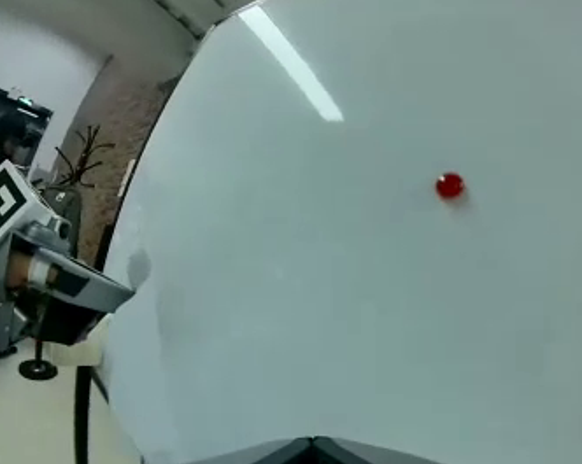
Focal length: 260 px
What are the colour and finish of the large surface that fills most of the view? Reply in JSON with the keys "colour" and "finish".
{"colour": "white", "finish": "glossy"}
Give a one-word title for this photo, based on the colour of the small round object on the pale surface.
Red
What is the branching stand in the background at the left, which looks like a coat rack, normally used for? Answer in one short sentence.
It is normally used for hanging up coats and other clothes.
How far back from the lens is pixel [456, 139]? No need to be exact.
17 cm.
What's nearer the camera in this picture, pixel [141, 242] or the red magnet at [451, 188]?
The red magnet at [451, 188].
